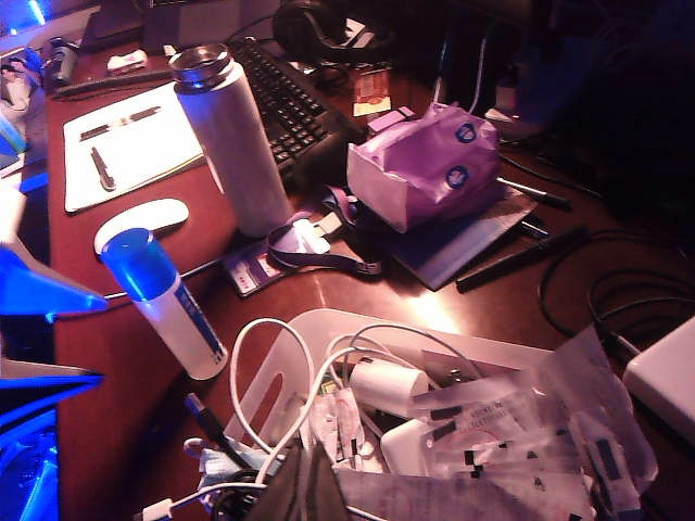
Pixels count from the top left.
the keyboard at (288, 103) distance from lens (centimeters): 71
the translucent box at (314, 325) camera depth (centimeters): 36
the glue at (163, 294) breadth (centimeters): 4
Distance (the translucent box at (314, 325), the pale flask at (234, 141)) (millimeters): 217
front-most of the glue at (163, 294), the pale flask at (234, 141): glue
